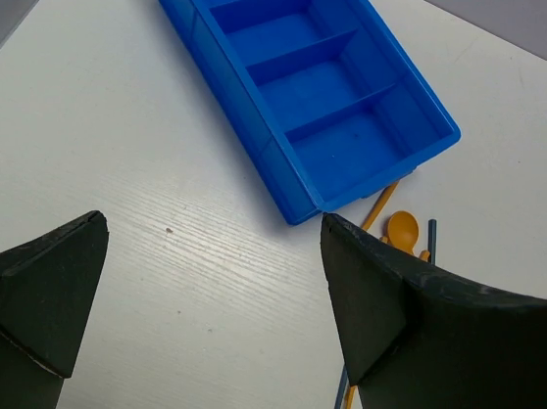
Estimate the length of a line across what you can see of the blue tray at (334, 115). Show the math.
Physical size ≈ 20.6 cm
Edges: (215, 95), (371, 6)
Size in the image = √((371 - 215)² + (95 - 6)²) = 180 px
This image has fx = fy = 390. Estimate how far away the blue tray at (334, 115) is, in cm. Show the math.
Depth = focal length × physical size / size in the image = 390 × 20.6 / 180 = 44.6 cm
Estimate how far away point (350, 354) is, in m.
0.113
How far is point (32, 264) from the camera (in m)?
0.094
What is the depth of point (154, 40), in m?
0.465
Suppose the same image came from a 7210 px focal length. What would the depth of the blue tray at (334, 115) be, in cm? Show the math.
Depth = focal length × physical size / size in the image = 7210 × 20.6 / 180 = 825.1 cm
